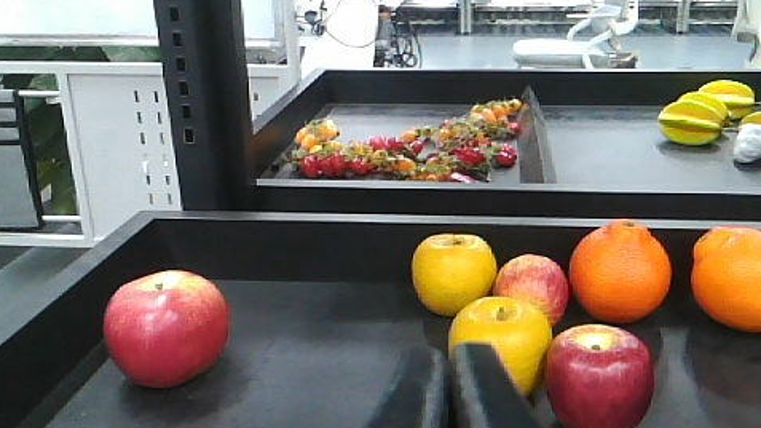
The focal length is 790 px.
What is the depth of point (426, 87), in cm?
157.8
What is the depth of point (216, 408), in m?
0.629
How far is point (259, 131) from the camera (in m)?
1.149
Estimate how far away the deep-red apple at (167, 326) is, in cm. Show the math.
Real size ≈ 8.9 cm
Edge pixels: (151, 275), (185, 380)
Apparent size = √((185 − 151)² + (380 − 275)²) = 110 px
Depth = focal length × real size / apparent size = 790 × 8.9 / 110 = 63.9 cm
